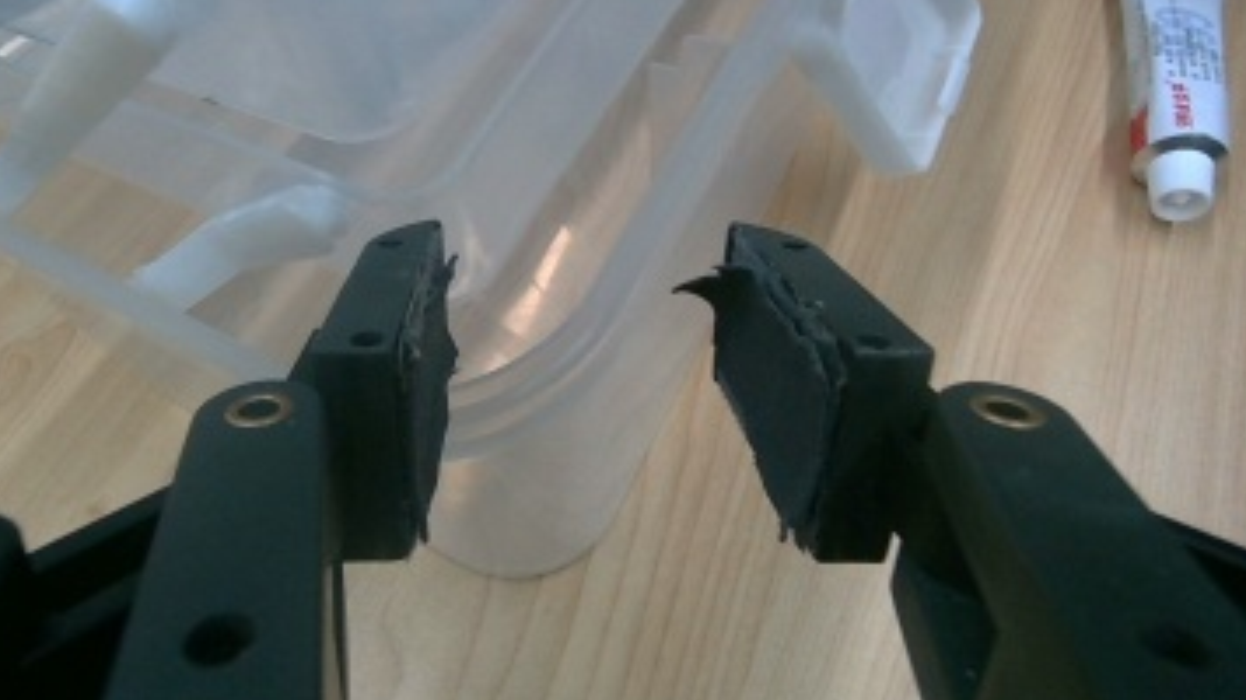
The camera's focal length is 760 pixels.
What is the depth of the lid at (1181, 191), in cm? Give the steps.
True size ~ 1.9 cm
Edge pixels: (1181, 152), (1181, 218)
Size in the image = 218 - 152 = 66 px
Depth = focal length * true size / size in the image = 760 * 1.9 / 66 = 21.9 cm
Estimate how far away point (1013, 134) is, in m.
0.252
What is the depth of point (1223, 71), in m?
0.233
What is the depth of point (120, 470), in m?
0.227
